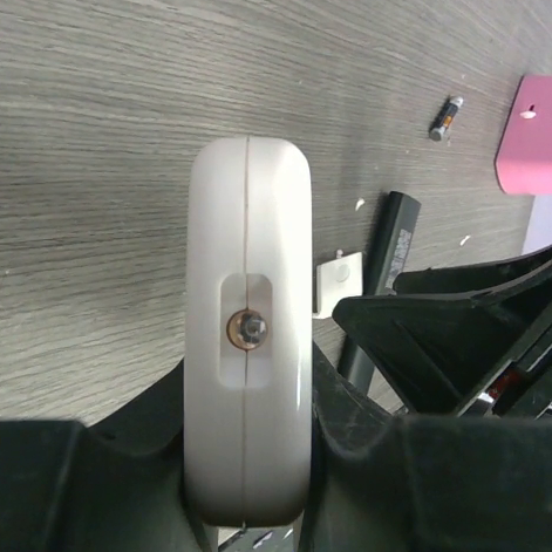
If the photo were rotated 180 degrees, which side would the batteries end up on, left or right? left
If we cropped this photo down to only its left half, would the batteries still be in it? no
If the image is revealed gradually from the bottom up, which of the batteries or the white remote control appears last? the batteries
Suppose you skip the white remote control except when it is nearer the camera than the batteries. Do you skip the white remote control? no
